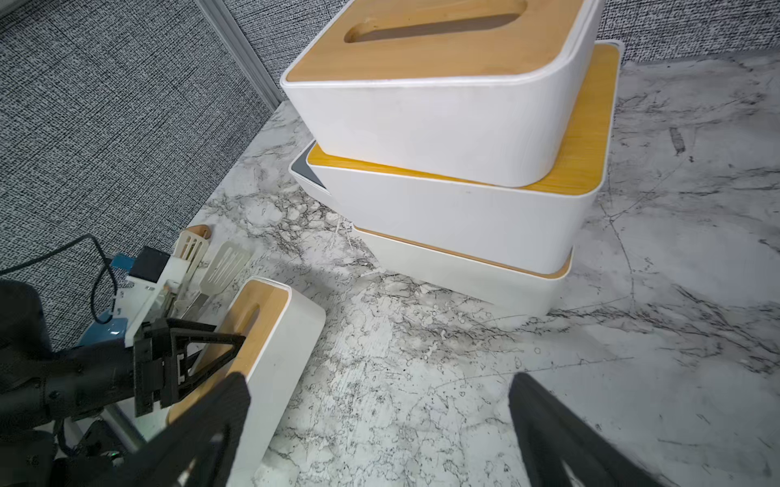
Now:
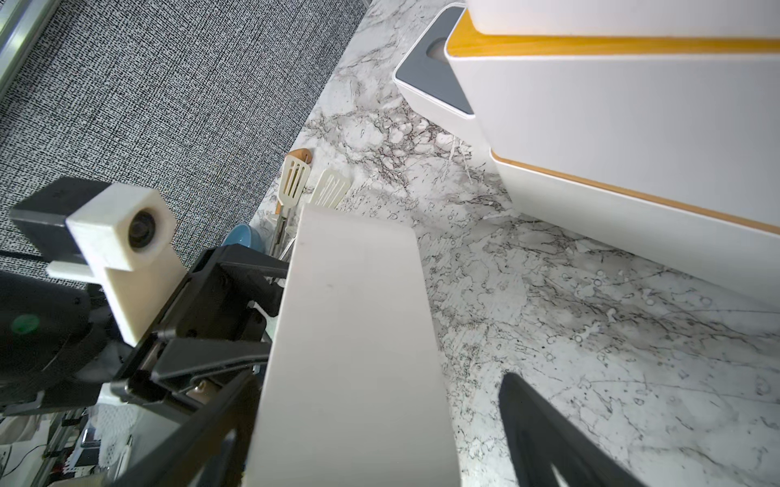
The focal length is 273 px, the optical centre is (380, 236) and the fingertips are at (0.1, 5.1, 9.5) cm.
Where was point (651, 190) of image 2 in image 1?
[447, 246]
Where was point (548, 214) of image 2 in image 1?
[402, 268]
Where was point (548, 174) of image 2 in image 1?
[394, 239]
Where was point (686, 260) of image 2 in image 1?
[471, 289]
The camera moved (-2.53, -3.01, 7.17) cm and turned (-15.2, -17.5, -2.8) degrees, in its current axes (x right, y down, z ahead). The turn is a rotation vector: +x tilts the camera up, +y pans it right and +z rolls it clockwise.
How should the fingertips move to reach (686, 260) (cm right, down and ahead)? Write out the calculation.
Same point in image 1: (471, 289)
Lens distortion: small
With the camera's turn undone = (471, 289) rotated by (15.2, 17.5, 2.8) degrees = (574, 225)
Parallax in x = 574 - 686 = -112 px
Pixels from centre = 574 - 380 = 194 px
Depth = (focal length * move right - pixels from centre * move ahead) / parallax = (273 * (-2.53) - 194 * 7.17) / (-112) = (-690.69 - 1390.98) / (-112) = -2081.67 / (-112) = 18.6 cm
Right of the camera ≈ 21.0 cm
Down from the camera ≈ 1.6 cm
From the fingertips = (right, down, depth) - fingertips = (21.0, 1.6, 18.6) - (0.1, 5.1, 9.5) = (20.9, -3.5, 9.1) cm
Between the fingers? no
